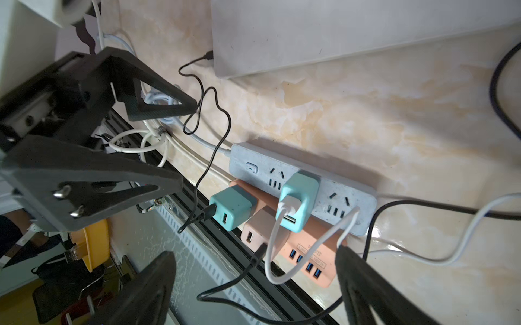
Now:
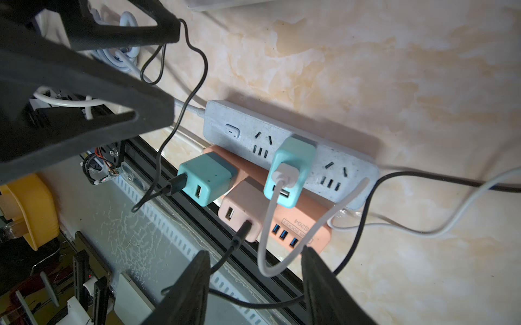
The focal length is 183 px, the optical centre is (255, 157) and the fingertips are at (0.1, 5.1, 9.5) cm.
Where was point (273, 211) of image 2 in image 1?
[287, 235]
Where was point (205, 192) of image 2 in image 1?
[230, 219]
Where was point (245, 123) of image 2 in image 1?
[261, 161]
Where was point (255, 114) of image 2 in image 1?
[270, 153]
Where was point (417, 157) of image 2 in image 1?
[414, 187]
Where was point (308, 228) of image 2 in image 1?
[320, 253]
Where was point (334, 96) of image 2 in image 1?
[334, 136]
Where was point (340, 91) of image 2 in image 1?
[339, 132]
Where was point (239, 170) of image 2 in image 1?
[258, 200]
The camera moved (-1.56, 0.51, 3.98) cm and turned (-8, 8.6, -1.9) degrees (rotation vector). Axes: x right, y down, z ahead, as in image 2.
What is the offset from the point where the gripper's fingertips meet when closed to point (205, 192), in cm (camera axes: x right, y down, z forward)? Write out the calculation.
In image 1: (230, 219)
Lens distortion: small
With the camera's turn undone = (230, 219) rotated by (8, -8.6, 1.9) degrees = (201, 192)
Disparity in x = 201 - 205 = -4 px, too small to triangulate
Depth by eye ≈ 16.5 cm
Right of the camera ≈ -4.5 cm
Down from the camera ≈ 2.9 cm
Offset = (right, down, depth) - fingertips = (-4.5, 2.9, 16.5) - (0.1, 5.1, 9.5) = (-4.6, -2.2, 7.0) cm
Would closing now pinch that exact spot? no
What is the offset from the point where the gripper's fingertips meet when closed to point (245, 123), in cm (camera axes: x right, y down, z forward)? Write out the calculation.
In image 1: (261, 161)
Lens distortion: small, but non-square pixels can throw off triangulation
Depth by eye ≈ 18.5 cm
Right of the camera ≈ -1.0 cm
Down from the camera ≈ -3.2 cm
Offset = (right, down, depth) - fingertips = (-1.0, -3.2, 18.5) - (0.1, 5.1, 9.5) = (-1.1, -8.3, 9.0) cm
Would closing now pinch that exact spot? no
